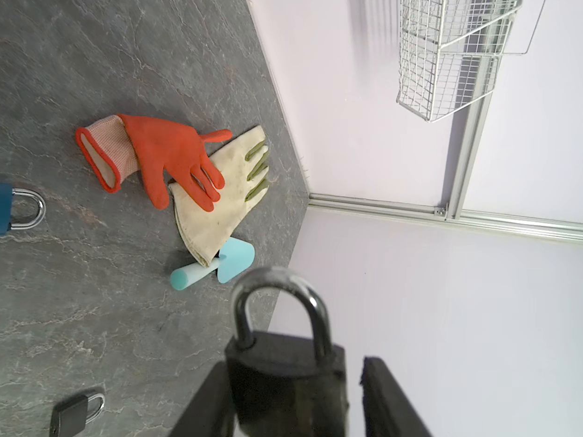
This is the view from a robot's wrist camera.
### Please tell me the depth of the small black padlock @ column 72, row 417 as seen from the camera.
It's roughly 305 millimeters from the lens.

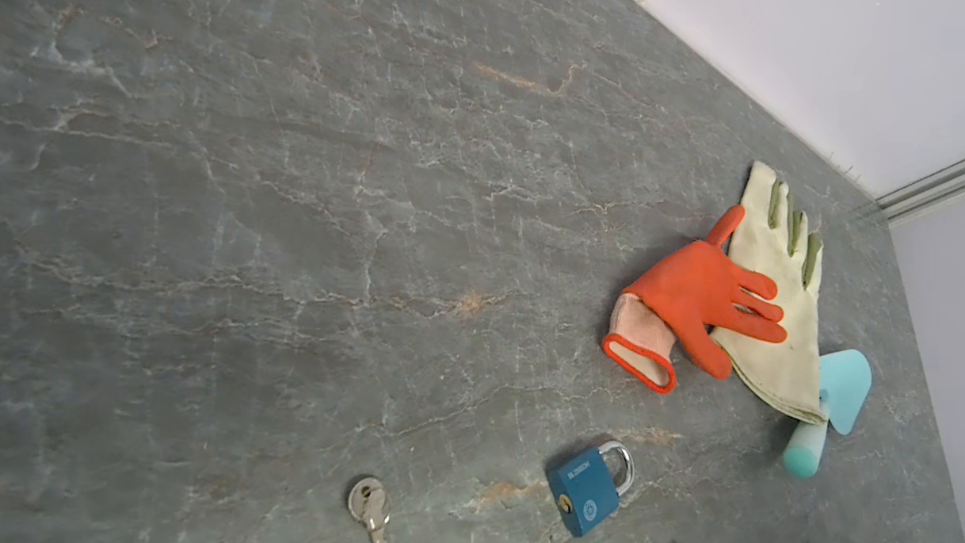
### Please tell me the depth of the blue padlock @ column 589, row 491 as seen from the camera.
It's roughly 306 millimeters from the lens.

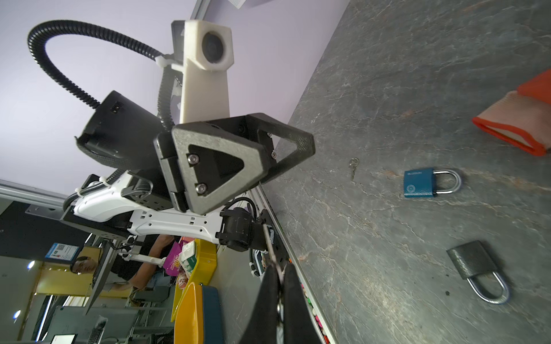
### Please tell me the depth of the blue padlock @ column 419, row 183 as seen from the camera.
It's roughly 262 millimeters from the lens.

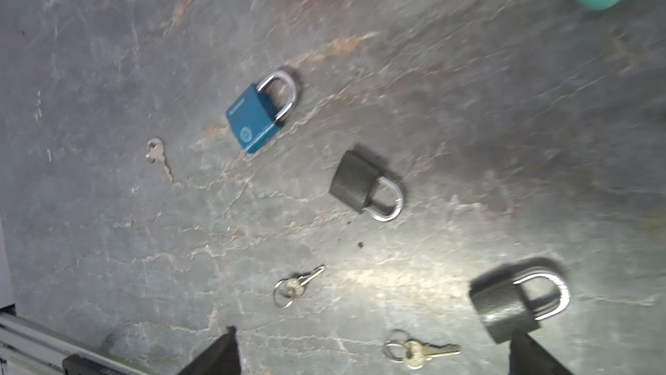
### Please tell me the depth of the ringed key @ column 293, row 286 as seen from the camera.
It's roughly 228 millimeters from the lens.

